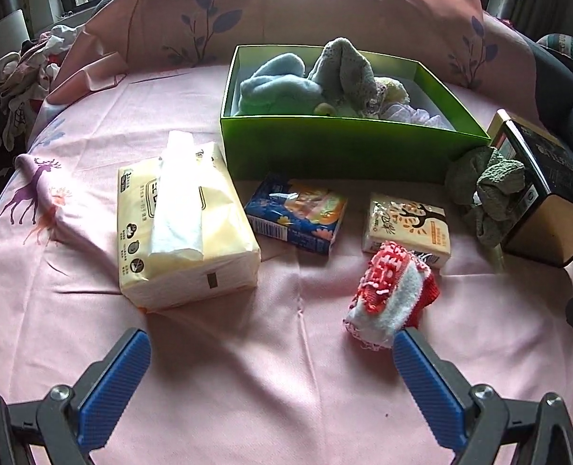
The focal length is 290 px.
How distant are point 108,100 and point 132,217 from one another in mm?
340

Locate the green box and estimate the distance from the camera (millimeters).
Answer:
[345, 147], 250 millimeters

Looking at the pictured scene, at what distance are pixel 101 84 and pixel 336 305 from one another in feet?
1.746

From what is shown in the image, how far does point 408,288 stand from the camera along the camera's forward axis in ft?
0.567

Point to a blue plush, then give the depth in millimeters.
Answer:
(278, 88), 230 millimeters

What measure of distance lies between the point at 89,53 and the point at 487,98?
0.849 meters

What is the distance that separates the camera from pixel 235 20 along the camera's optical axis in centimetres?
44.0

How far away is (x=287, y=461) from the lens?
133 millimetres

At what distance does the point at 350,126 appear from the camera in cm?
22.9

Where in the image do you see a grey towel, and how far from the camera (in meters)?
(342, 67), 0.226 meters

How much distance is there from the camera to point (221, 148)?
0.299m

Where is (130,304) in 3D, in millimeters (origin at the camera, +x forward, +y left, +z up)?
(190, 116, -53)

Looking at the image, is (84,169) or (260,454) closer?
(260,454)

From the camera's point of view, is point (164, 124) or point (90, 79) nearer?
point (164, 124)

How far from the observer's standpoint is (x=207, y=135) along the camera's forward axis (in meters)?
0.314

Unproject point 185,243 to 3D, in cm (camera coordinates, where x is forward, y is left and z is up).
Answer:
(15.4, 5.6, -0.6)

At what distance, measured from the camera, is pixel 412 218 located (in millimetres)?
224

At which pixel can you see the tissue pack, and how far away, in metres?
(184, 222), 0.162 metres

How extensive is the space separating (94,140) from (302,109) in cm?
26.7

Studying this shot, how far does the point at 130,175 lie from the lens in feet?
0.658

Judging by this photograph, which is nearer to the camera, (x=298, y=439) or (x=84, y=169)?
(x=298, y=439)
